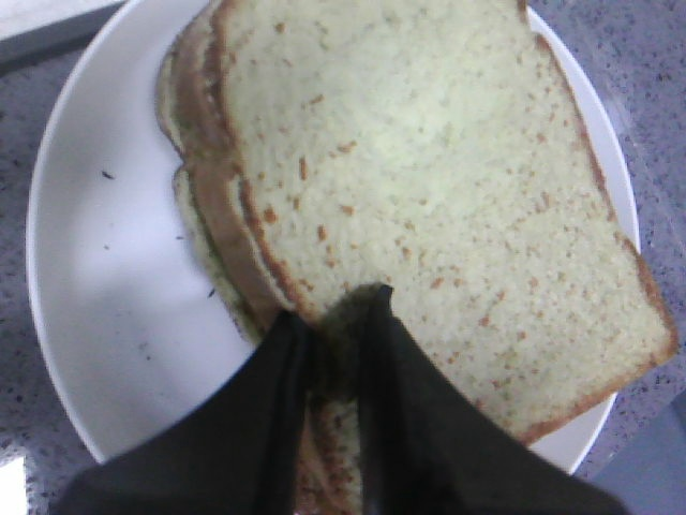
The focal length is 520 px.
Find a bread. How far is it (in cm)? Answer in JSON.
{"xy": [393, 142], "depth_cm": 13.0}
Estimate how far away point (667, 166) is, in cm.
21.8
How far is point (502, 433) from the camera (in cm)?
7.4
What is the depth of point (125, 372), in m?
0.137
